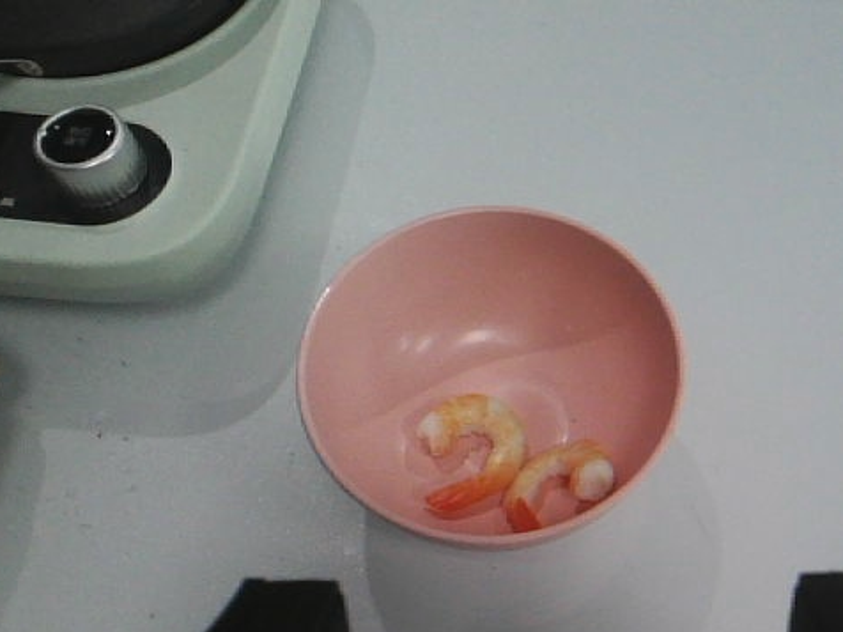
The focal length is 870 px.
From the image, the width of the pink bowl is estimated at 13 cm.
